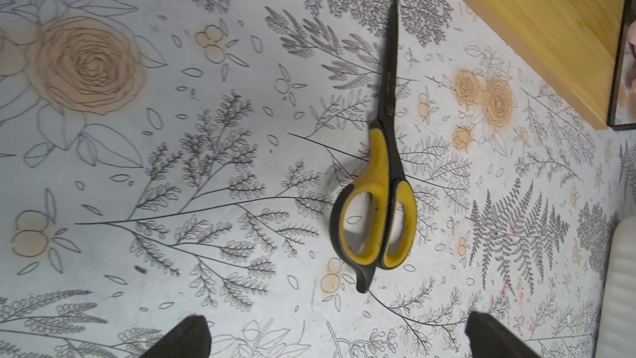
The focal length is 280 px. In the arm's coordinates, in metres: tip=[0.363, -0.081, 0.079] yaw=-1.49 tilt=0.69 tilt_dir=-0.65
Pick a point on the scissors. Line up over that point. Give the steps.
Scissors: at (381, 180)
Where the gripper would land: (273, 268)
Gap right in the image ≈ 0.064 m
Gap up in the image ≈ 0.045 m
Image right, in the arm's axes = (cos(yaw), sin(yaw)) = (cos(-1.49), sin(-1.49)) = (0.081, -0.997)
Image up, in the arm's axes = (-sin(yaw), cos(yaw)) = (0.997, 0.081)
Move = gap right × image right + gap up × image up = 0.064 × (0.081, -0.997) + 0.045 × (0.997, 0.081) = (0.050, -0.060) m
Target = tip + move = (0.363, -0.081) + (0.050, -0.060) = (0.413, -0.141) m
Length of the move = √(0.050² + (-0.060)²) = 0.078 m
Lined up before the move (within 0.02 m)? 0.078 ≥ 0.02, so no
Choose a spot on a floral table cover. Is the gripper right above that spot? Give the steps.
Floral table cover: at (155, 63)
Where the gripper would land: (273, 268)
Gap right in the image ≈ -0.056 m
Gap up in the image ≈ 0.097 m
Image right, in the arm's axes = (cos(yaw), sin(yaw)) = (cos(-1.49), sin(-1.49)) = (0.081, -0.997)
Image up, in the arm's axes = (-sin(yaw), cos(yaw)) = (0.997, 0.081)
Move = gap right × image right + gap up × image up = -0.056 × (0.081, -0.997) + 0.097 × (0.997, 0.081) = (0.092, 0.064) m
Target = tip + move = (0.363, -0.081) + (0.092, 0.064) = (0.455, -0.017) m
Length of the move = √(0.092² + 0.064²) = 0.112 m
Lined up (within 0.02 m)? 0.112 ≥ 0.02, so no
